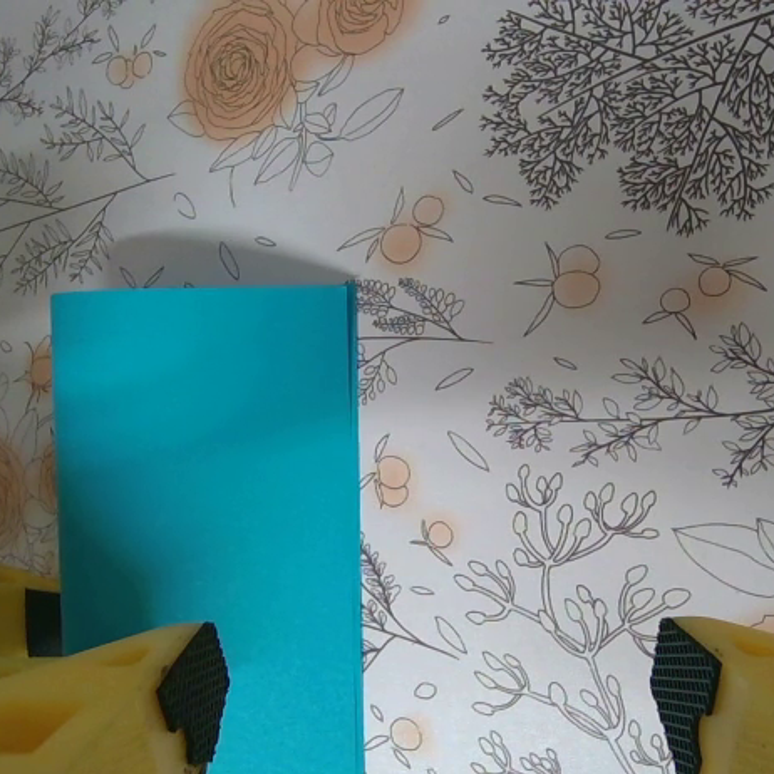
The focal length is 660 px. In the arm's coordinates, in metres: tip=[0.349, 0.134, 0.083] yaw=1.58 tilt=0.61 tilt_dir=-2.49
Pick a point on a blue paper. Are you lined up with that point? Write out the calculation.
Blue paper: at (205, 402)
Going straight down, the gripper lands at: (549, 557)
Offset right in the picture ≈ -0.088 m
Offset up in the picture ≈ 0.039 m
Picture right, in the arm's axes = (cos(yaw), sin(yaw)) = (cos(1.58), sin(1.58)) = (-0.009, 1.000)
Picture up, in the arm's axes = (-sin(yaw), cos(yaw)) = (-1.000, -0.009)
Move = offset right × picture right + offset up × picture up = -0.088 × (-0.009, 1.000) + 0.039 × (-1.000, -0.009) = (-0.038, -0.088) m
Goal = tip + move = (0.349, 0.134) + (-0.038, -0.088) = (0.311, 0.046) m
Distance to move = √((-0.038)² + (-0.088)²) = 0.096 m
Lined up (within 0.02 m)? 0.096 ≥ 0.02, so no
